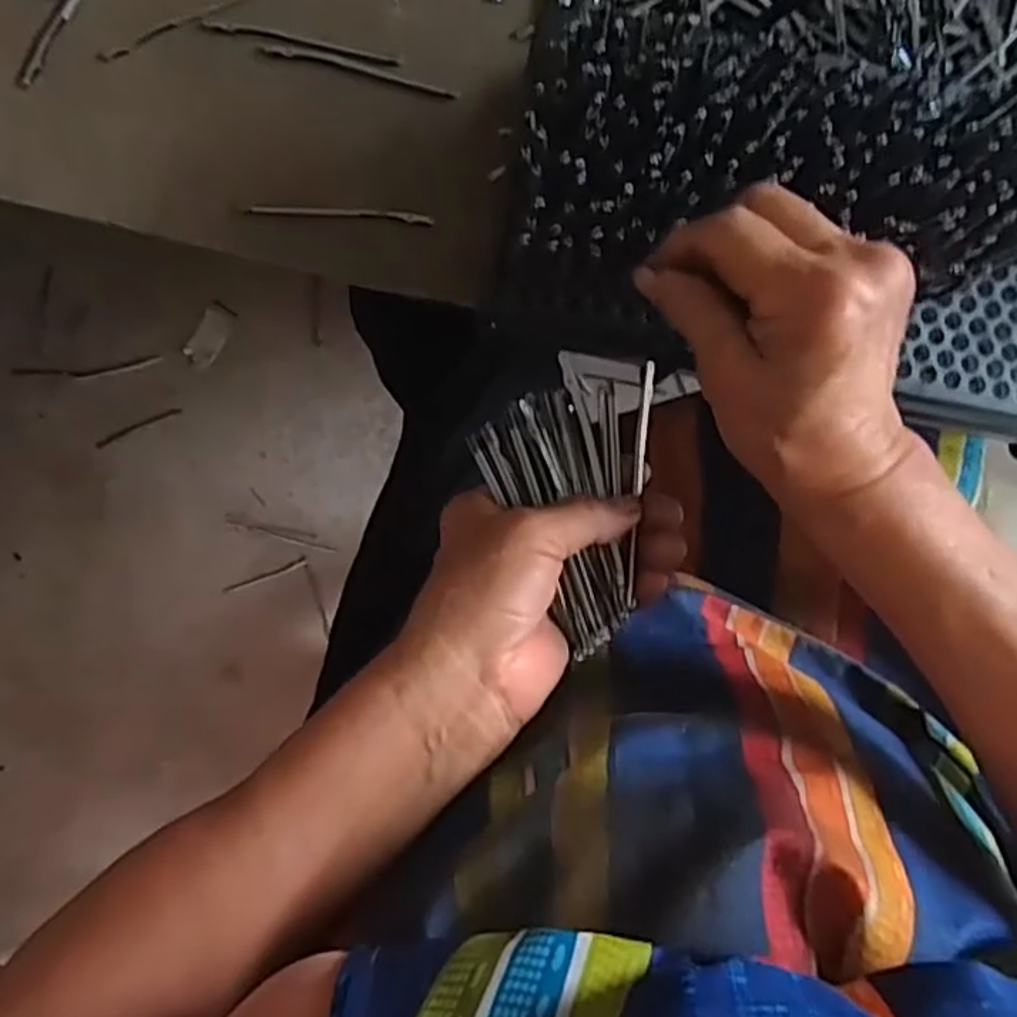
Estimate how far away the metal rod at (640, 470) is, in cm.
34.8
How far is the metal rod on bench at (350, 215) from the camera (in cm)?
44.6
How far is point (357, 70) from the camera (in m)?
0.438
